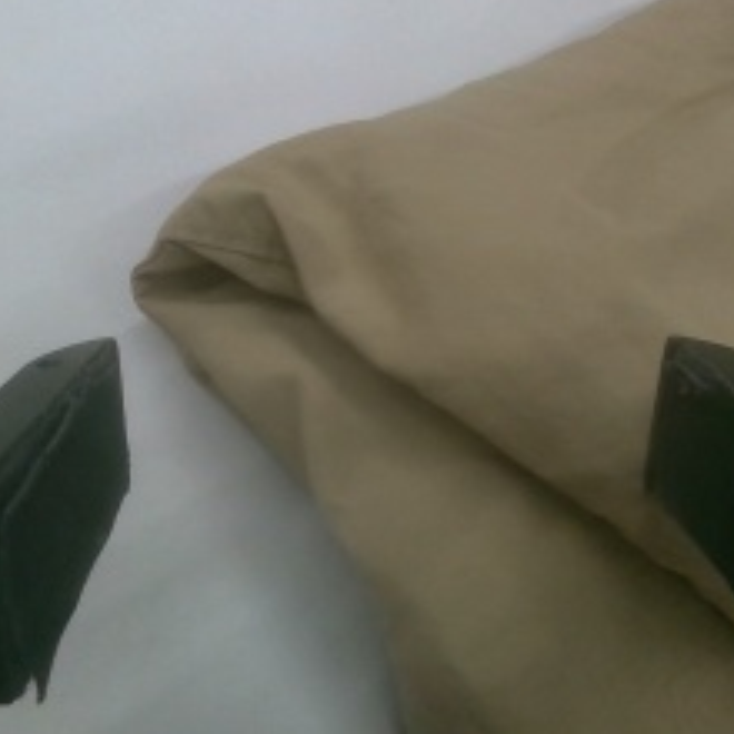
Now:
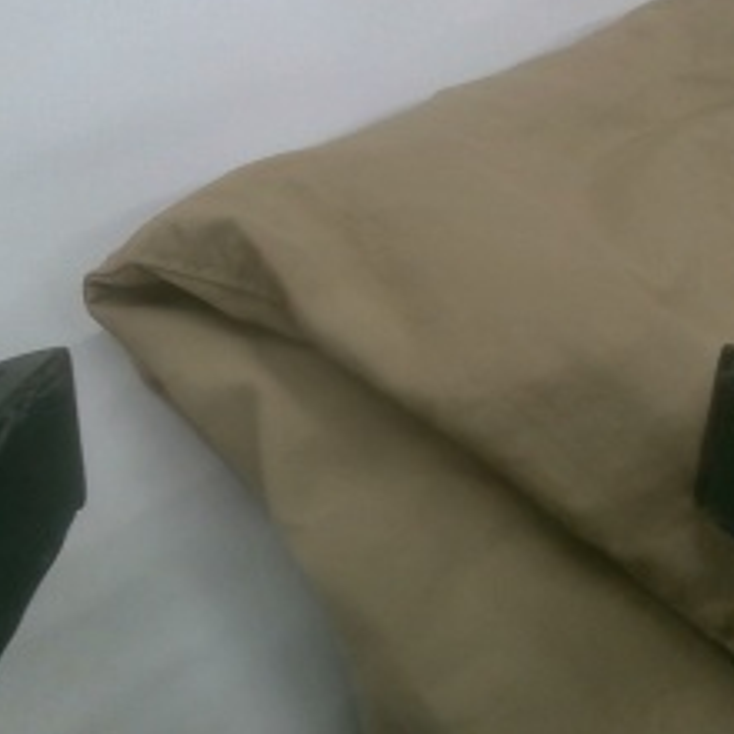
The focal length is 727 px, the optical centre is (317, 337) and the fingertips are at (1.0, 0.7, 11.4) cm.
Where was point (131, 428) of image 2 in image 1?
[176, 416]
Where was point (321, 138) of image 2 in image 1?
[340, 121]
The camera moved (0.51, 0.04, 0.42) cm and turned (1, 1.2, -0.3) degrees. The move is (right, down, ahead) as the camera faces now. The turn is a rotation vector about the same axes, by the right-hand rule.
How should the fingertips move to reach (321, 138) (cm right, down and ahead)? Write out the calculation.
Match in image 1: (340, 121)
Lens distortion: small
Corrected for the turn = (340, 121) rotated by (-1, -1.2, 0.3) degrees = (326, 135)
Disparity in x = 326 - 321 = 5 px, too small to triangulate
Depth by eye ~ 18.8 cm
Right of the camera = (x - centre x) * depth / focal length = (321 - 317) * 18.8 / 727 = 0.1 cm
Down from the camera = (y - centre y) * depth / focal length = (138 - 337) * 18.8 / 727 = -5.1 cm
Offset = (right, down, depth) - fingertips = (0.1, -5.1, 18.8) - (1.0, 0.7, 11.4) = (-0.9, -5.8, 7.4) cm
Between the fingers? no
